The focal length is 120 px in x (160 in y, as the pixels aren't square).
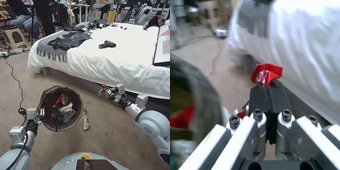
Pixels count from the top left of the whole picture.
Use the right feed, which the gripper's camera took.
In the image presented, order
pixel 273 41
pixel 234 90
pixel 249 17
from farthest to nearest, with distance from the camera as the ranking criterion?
1. pixel 234 90
2. pixel 249 17
3. pixel 273 41

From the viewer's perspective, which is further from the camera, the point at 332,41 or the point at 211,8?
the point at 211,8

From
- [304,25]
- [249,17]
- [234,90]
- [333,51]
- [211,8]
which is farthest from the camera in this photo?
[211,8]

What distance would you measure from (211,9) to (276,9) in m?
2.512

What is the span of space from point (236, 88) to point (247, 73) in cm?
20.0

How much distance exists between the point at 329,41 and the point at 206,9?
2.763 m

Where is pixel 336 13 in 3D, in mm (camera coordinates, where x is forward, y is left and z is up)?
(318, -228, 150)

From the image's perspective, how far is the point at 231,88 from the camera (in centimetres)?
107.4

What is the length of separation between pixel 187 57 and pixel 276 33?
156.3 cm

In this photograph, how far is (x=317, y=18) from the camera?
1.193 ft

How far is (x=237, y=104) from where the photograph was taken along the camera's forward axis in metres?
0.927

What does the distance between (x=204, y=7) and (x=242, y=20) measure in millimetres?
2109

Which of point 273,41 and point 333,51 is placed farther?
point 273,41

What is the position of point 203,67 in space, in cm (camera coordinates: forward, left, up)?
(141.0, 63.7, 16.6)

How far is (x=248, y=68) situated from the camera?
1171 millimetres

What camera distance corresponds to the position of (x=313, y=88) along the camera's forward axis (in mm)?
401

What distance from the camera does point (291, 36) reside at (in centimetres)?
45.5

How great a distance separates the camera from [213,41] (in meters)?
2.023

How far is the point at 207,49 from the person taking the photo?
70.42 inches

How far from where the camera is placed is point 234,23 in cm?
100.6

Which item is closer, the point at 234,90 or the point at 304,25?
the point at 304,25

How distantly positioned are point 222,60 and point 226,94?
57.7cm

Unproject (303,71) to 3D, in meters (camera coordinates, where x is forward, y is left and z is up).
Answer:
(0.425, -0.180, 0.039)
